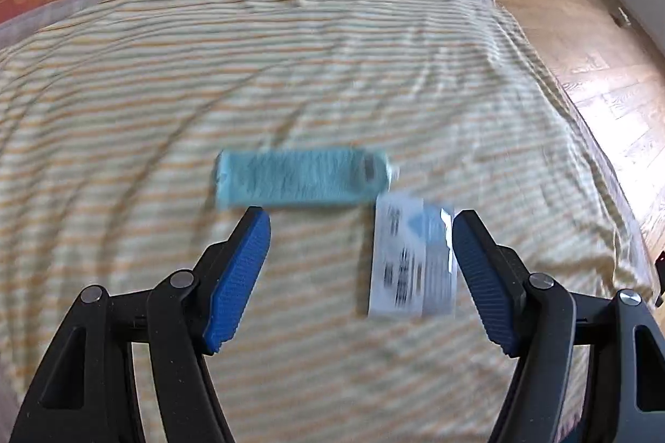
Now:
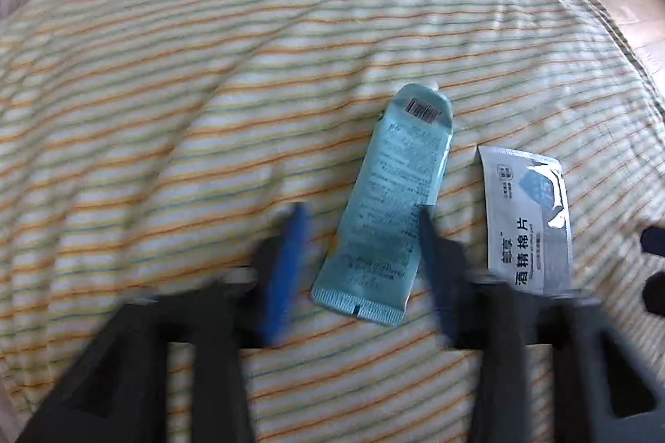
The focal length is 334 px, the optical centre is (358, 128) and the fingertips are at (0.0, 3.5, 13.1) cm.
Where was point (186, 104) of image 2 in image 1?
[157, 143]
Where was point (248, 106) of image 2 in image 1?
[200, 149]
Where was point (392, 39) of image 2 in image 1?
[317, 101]
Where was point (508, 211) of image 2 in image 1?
[393, 245]
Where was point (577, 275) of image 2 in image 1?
[462, 303]
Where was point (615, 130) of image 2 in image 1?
[525, 180]
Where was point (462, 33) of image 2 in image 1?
[381, 96]
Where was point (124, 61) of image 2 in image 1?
[113, 103]
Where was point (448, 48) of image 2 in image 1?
[364, 109]
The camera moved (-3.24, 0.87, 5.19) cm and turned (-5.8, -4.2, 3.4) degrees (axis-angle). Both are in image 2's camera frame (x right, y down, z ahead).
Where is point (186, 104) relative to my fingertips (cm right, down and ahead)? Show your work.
In image 1: (157, 143)
Lens distortion: too large to triangulate
Depth: about 13.8 cm
Right of the camera: about -7.9 cm
Down from the camera: about -1.1 cm
From the fingertips = (right, down, depth) - fingertips = (-7.9, -1.1, 13.8) - (0.0, 3.5, 13.1) = (-7.9, -4.6, 0.7) cm
Between the fingers? no
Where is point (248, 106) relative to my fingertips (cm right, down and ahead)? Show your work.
In image 1: (200, 149)
Lens distortion: too large to triangulate
Depth: about 14.4 cm
Right of the camera: about -4.9 cm
Down from the camera: about -1.0 cm
From the fingertips = (right, down, depth) - fingertips = (-4.9, -1.0, 14.4) - (0.0, 3.5, 13.1) = (-4.9, -4.5, 1.3) cm
Between the fingers? no
